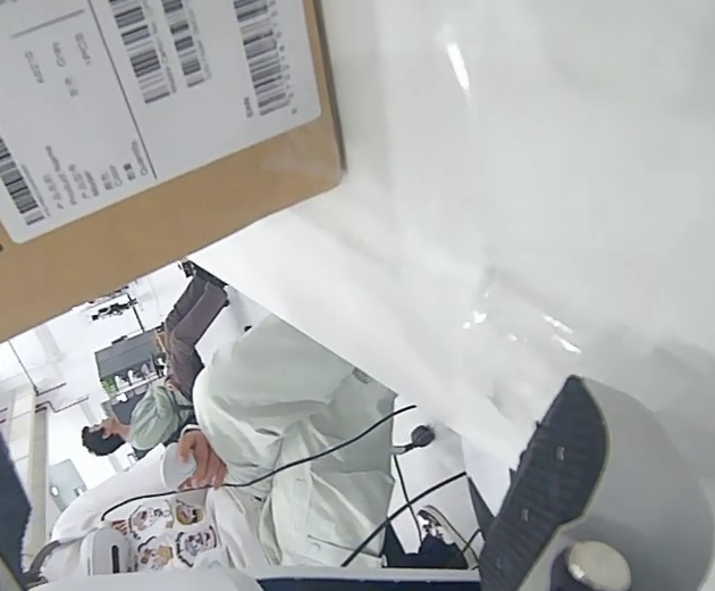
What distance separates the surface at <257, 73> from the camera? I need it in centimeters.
16.1

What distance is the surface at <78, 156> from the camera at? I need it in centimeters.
14.2

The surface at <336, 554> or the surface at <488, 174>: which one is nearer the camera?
surface at <488, 174>

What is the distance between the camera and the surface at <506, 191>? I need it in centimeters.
12.4

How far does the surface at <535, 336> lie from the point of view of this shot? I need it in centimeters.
13.3

